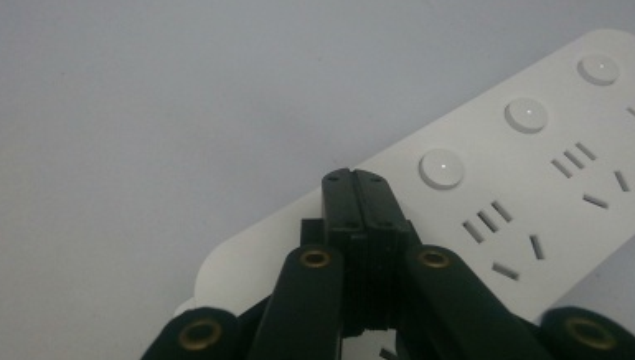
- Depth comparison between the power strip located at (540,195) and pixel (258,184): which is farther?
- pixel (258,184)
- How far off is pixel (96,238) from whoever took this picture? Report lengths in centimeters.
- 13.9 cm
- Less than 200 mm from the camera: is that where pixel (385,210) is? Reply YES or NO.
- YES
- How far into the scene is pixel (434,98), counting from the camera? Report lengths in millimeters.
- 180 mm
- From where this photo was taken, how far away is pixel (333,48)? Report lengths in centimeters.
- 19.4 cm
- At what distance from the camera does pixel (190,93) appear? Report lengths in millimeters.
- 175 mm
